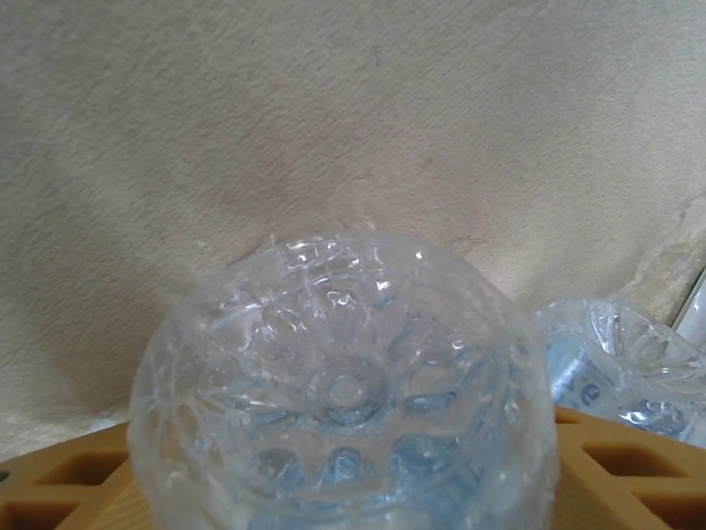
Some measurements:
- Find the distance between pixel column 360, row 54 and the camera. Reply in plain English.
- The camera depth at pixel column 360, row 54 is 6.9 centimetres.
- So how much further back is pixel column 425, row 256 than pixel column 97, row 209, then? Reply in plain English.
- Pixel column 425, row 256 sits deeper in the scene than pixel column 97, row 209, by 3.1 centimetres.
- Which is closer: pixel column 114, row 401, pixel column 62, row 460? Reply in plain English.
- Weighing pixel column 114, row 401 against pixel column 62, row 460 for camera distance, the nearer is pixel column 62, row 460.
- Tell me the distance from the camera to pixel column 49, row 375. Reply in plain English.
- In this image, the depth of pixel column 49, row 375 is roughly 7.9 centimetres.
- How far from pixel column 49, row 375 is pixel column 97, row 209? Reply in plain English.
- In the real scene, pixel column 97, row 209 and pixel column 49, row 375 are separated by 3.6 centimetres, point to point.
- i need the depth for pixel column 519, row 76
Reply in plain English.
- Along the camera's viewing axis, pixel column 519, row 76 is 8.5 centimetres out.
